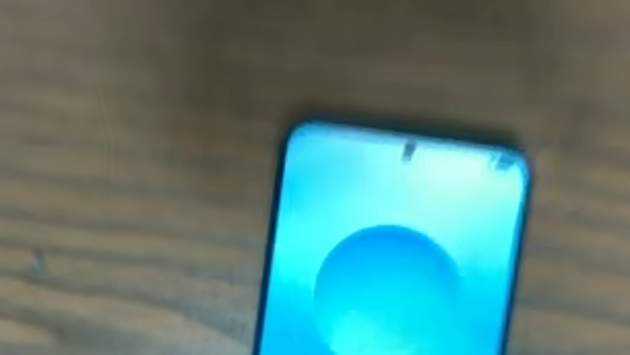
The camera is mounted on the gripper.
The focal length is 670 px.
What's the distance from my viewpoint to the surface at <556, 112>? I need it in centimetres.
20.4 cm

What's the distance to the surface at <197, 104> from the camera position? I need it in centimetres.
20.9 cm

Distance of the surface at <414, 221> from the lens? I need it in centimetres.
19.6 cm

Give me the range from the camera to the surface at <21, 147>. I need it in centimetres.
21.1 cm

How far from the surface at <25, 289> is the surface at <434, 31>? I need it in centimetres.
14.8 cm

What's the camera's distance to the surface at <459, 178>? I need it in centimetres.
19.5 cm

